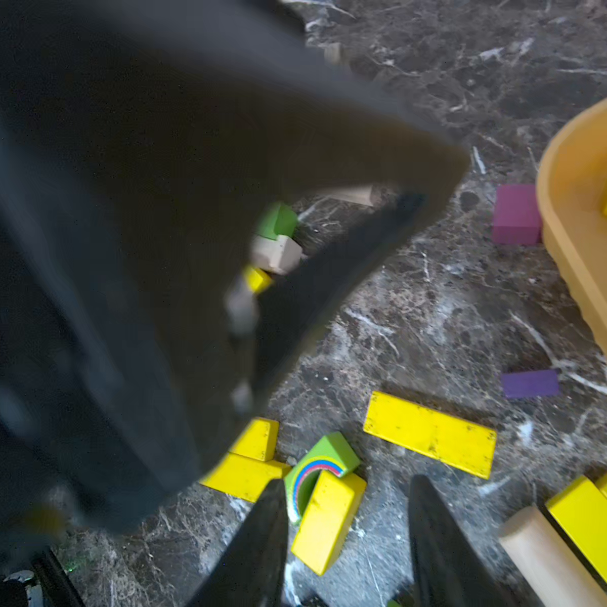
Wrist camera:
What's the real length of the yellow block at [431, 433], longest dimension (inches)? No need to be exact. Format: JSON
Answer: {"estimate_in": 3}
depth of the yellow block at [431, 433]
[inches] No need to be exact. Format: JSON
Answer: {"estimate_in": 9}
